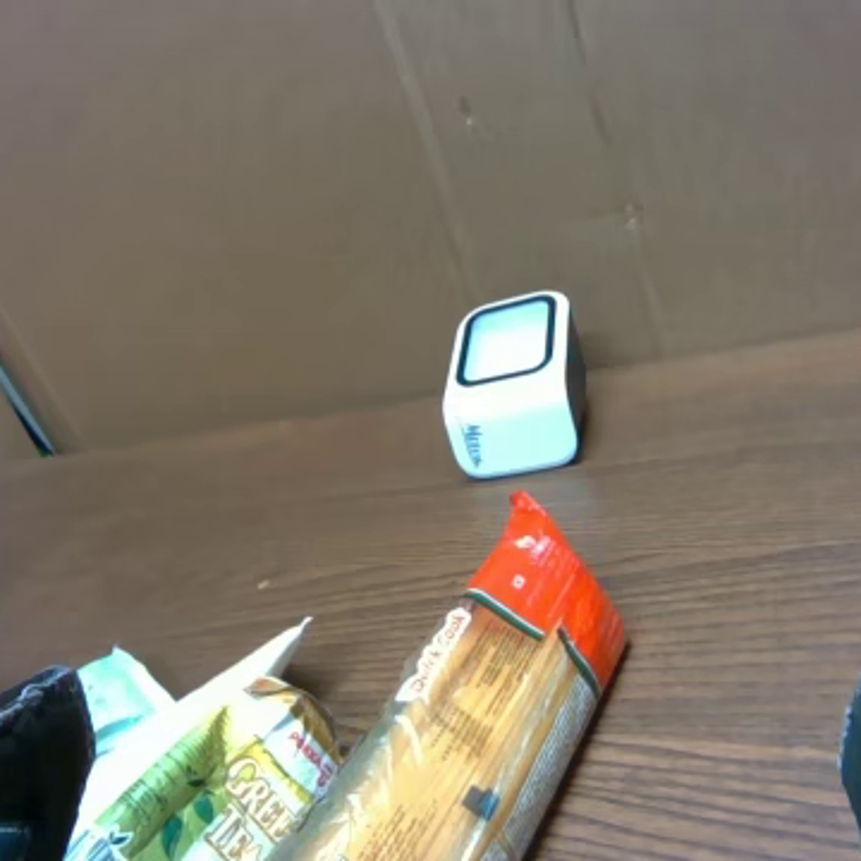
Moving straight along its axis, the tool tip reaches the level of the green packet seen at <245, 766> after 16.0 centimeters.
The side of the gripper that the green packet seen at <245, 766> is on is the left.
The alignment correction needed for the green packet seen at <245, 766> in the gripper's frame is 9.2 centimeters to the left and 19.0 centimeters down.
